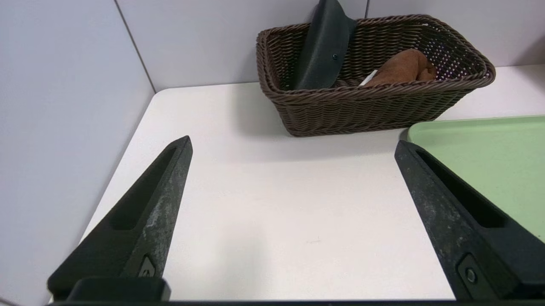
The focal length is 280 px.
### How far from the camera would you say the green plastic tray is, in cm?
36.1 cm

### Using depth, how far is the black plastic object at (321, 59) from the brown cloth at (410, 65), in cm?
13.3 cm

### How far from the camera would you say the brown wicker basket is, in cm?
35.8 cm

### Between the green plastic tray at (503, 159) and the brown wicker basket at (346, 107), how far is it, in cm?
22.1 cm

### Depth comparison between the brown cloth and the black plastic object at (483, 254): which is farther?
the brown cloth

